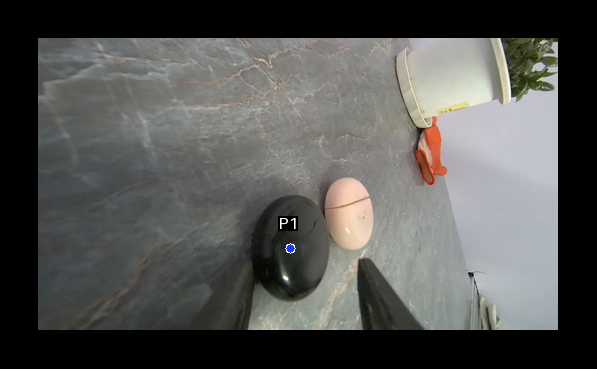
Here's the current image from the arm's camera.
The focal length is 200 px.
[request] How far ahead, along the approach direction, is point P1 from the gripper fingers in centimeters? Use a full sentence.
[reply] The fingertips would draw level with point P1 after a forward move of 0.6 cm.
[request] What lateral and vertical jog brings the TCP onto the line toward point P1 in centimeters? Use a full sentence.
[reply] Lining the jaws up with point P1 requires a translation of 0.4 cm left and 0.9 cm up.
